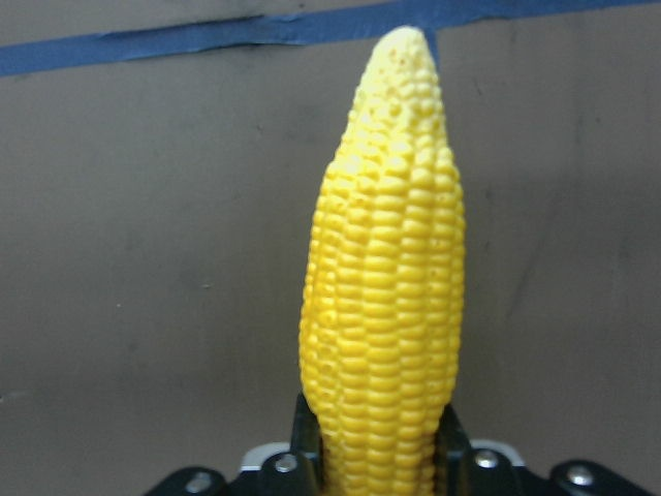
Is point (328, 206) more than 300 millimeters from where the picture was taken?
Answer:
Nope.
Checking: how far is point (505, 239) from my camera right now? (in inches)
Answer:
6.6 inches, roughly.
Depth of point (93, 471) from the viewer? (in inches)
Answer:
I'd estimate 8.5 inches.
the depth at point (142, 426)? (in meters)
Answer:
Depth: 0.207 meters.
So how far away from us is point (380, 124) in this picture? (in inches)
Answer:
Somewhere near 4.7 inches.
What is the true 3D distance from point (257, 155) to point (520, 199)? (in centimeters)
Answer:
About 9.4 centimeters.
